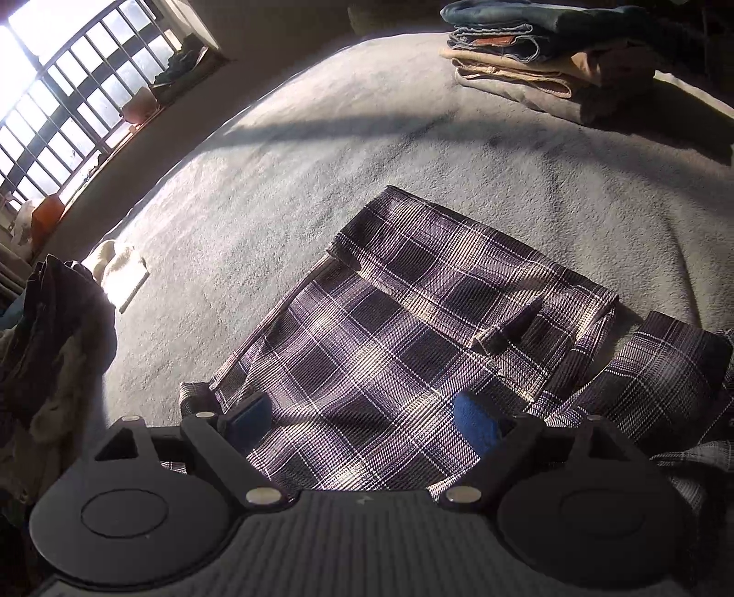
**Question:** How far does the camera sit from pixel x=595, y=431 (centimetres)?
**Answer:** about 7.5 centimetres

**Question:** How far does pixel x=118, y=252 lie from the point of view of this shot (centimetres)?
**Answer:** about 53.0 centimetres

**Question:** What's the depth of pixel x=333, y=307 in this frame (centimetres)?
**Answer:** about 26.3 centimetres

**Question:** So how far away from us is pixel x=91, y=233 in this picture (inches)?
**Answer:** about 49.2 inches

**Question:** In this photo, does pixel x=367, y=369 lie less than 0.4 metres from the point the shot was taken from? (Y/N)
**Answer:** Y

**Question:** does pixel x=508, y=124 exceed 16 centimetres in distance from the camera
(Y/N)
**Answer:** Y

